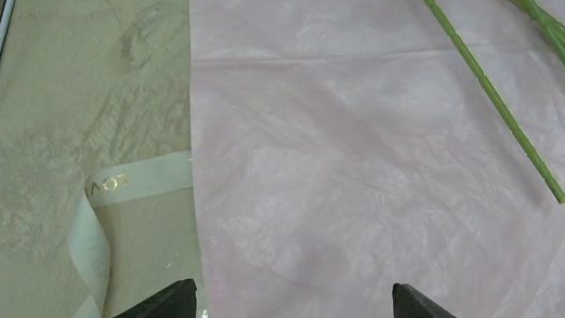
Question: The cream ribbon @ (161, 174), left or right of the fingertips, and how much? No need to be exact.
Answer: Roughly 96mm to the left.

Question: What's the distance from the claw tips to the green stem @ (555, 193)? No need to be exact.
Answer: Around 202mm, I'd say.

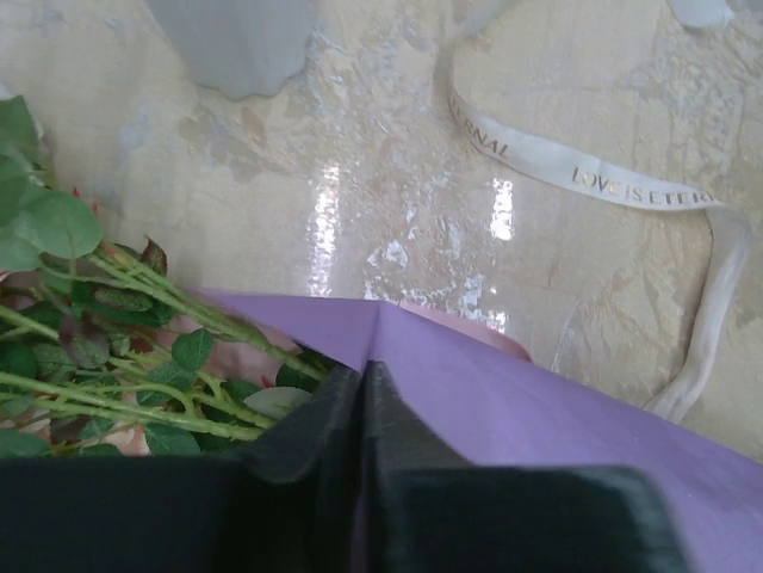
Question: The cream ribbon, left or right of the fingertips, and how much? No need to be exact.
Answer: Roughly 116mm to the right.

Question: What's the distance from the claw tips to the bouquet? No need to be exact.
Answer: Around 147mm, I'd say.

